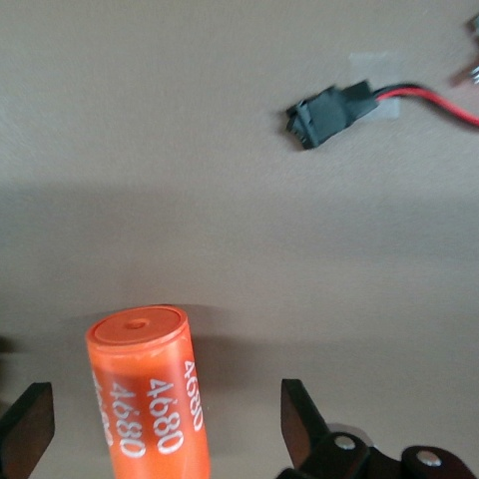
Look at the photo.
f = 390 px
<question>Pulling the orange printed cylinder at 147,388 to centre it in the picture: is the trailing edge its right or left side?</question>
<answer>Left</answer>
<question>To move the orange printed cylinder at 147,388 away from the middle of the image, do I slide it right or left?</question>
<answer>Left</answer>
